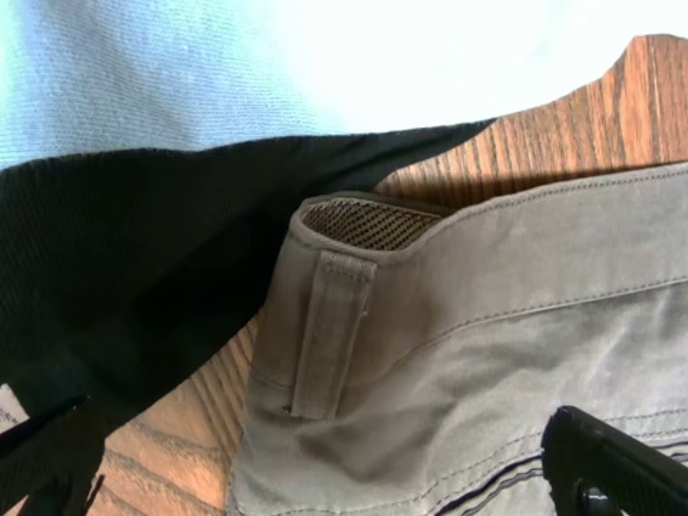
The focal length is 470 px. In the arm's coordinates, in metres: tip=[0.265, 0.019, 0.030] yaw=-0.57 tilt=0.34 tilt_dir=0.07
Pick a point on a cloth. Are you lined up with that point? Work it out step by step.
Cloth: at (585, 295)
Spot straight below the gripper: (311, 399)
Error right in the picture ≈ 0.097 m
Error up in the picture ≈ 0.009 m
Picture right, in the arm's axes = (cos(yaw), sin(yaw)) = (cos(-0.57), sin(-0.57)) = (0.842, -0.540)
Picture up, in the arm's axes = (-sin(yaw), cos(yaw)) = (0.540, 0.842)
Move = error right * picture right + error up * picture up = 0.097 * (0.842, -0.540) + 0.009 * (0.540, 0.842) = (0.087, -0.045) m
New position = tip + move = (0.265, 0.019) + (0.087, -0.045) = (0.352, -0.026) m
Length of the move = sqrt(0.087^2 + (-0.045)^2) = 0.098 m
Lined up (within 0.02 m)? 0.098 >= 0.02, so no
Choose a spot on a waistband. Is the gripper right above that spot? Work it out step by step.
Waistband: at (604, 237)
Spot straight below the gripper: (311, 399)
Error right in the picture ≈ 0.102 m
Error up in the picture ≈ 0.028 m
Picture right, in the arm's axes = (cos(yaw), sin(yaw)) = (cos(-0.57), sin(-0.57)) = (0.842, -0.540)
Picture up, in the arm's axes = (-sin(yaw), cos(yaw)) = (0.540, 0.842)
Move = error right * picture right + error up * picture up = 0.102 * (0.842, -0.540) + 0.028 * (0.540, 0.842) = (0.101, -0.032) m
New position = tip + move = (0.265, 0.019) + (0.101, -0.032) = (0.366, -0.013) m
Length of the move = sqrt(0.101^2 + (-0.032)^2) = 0.106 m
Lined up (within 0.02 m)? 0.106 >= 0.02, so no
